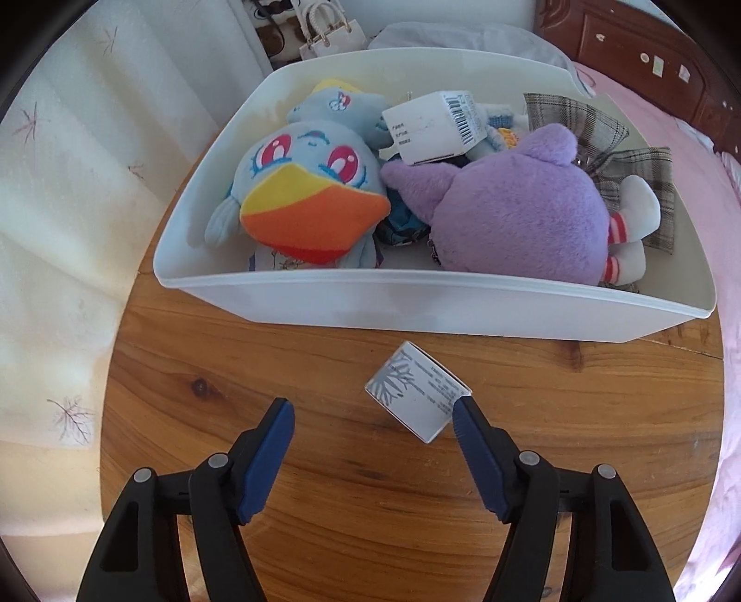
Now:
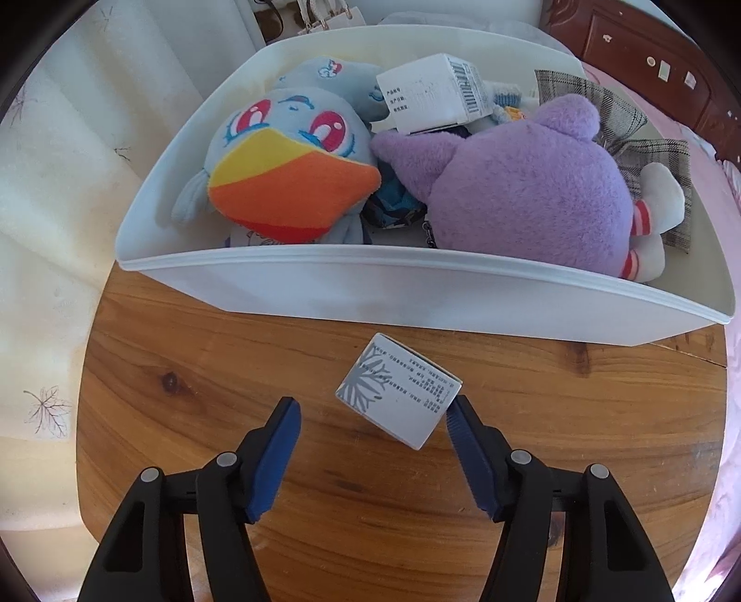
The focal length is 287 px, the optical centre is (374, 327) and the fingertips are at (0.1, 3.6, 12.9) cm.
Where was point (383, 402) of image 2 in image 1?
[403, 399]
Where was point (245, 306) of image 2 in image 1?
[273, 318]
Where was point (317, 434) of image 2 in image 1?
[339, 429]
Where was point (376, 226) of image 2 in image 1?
[387, 243]
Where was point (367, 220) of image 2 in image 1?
[379, 239]
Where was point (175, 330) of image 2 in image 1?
[203, 340]
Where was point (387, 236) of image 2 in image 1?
[397, 252]
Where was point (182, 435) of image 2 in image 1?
[214, 436]
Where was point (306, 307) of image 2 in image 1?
[329, 318]
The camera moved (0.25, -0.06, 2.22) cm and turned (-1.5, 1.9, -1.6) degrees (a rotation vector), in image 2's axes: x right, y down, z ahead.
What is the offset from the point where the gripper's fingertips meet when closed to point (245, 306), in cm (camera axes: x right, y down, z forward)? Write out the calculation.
Same point in image 1: (273, 318)
Lens distortion: too large to triangulate
Depth ≈ 15.0 cm
Right of the camera ≈ -7.2 cm
Down from the camera ≈ -1.2 cm
Offset = (right, down, depth) − fingertips = (-7.2, -1.2, 15.0) − (0.1, 3.6, 12.9) = (-7.3, -4.8, 2.1) cm
Between the fingers? no
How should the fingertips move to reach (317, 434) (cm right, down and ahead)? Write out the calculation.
Same point in image 1: (339, 429)
Lens distortion: too large to triangulate
Depth ≈ 14.1 cm
Right of the camera ≈ -3.0 cm
Down from the camera ≈ 5.6 cm
Offset = (right, down, depth) − fingertips = (-3.0, 5.6, 14.1) − (0.1, 3.6, 12.9) = (-3.1, 2.0, 1.2) cm
Between the fingers? no
